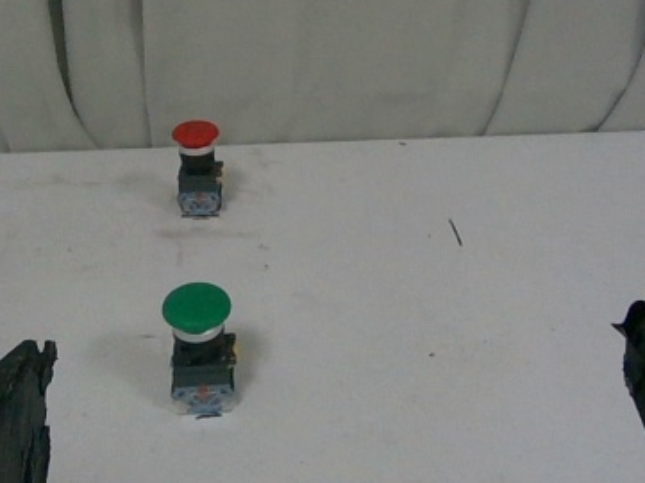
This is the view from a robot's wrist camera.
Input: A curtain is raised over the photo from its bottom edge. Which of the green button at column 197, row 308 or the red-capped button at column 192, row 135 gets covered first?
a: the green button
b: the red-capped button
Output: a: the green button
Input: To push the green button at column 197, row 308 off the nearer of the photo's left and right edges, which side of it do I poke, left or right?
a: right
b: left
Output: a: right
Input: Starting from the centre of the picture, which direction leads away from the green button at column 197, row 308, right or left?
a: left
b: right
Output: b: right
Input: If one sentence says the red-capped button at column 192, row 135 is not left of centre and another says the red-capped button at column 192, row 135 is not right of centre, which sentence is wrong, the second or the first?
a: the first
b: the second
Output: a: the first
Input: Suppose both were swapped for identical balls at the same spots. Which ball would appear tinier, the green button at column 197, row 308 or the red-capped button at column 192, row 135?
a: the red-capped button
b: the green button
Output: a: the red-capped button
